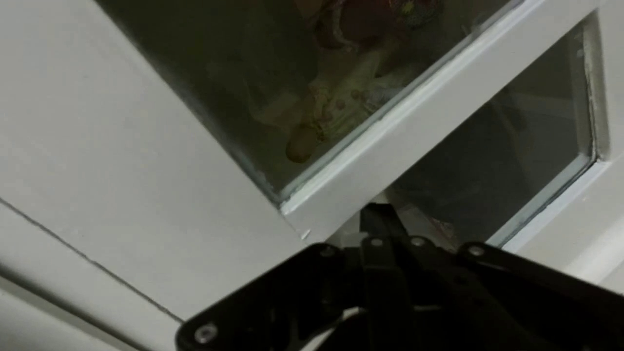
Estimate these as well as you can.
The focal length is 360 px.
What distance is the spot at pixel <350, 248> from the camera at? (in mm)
132 millimetres
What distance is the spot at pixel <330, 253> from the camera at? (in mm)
117 millimetres
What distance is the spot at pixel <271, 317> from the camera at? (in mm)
93 millimetres
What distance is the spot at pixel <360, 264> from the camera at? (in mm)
121 millimetres
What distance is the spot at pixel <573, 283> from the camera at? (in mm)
102 millimetres
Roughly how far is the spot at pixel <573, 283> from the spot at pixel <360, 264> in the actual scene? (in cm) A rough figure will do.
6 centimetres
